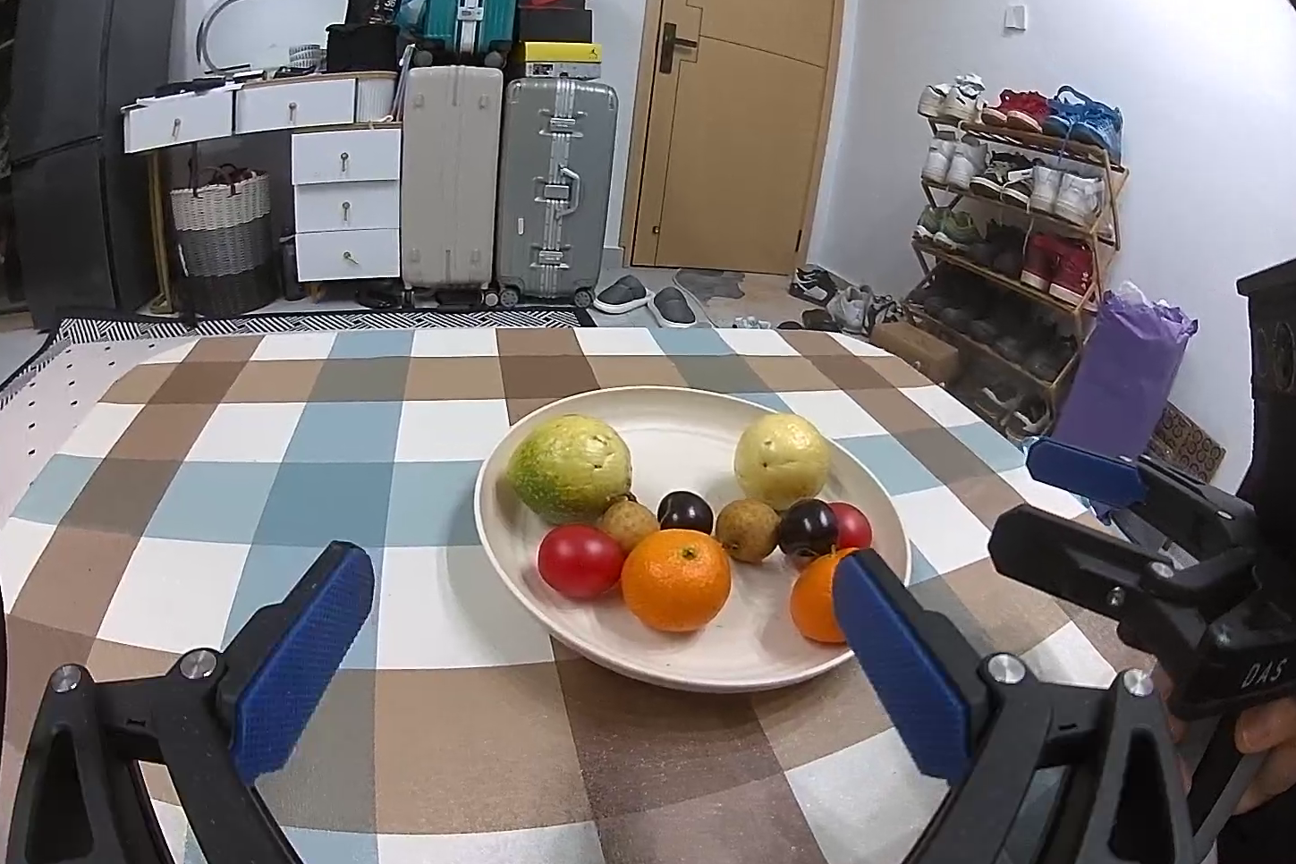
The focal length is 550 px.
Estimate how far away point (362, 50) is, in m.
1.323
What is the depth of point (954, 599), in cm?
21.7
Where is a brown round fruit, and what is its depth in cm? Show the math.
Position in the image: (748, 523)
Opposite edges: (737, 560), (756, 501)
Size in the image = sqrt((756 - 737)^2 + (560 - 501)^2) = 62 px
Physical size ≈ 2.7 cm
Distance from the camera = focal length * physical size / size in the image = 550 * 2.7 / 62 = 24.0 cm
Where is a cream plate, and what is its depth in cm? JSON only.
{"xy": [683, 435], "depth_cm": 31.7}
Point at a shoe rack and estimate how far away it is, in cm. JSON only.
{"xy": [961, 342], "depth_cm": 140.7}
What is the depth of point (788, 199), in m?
2.347
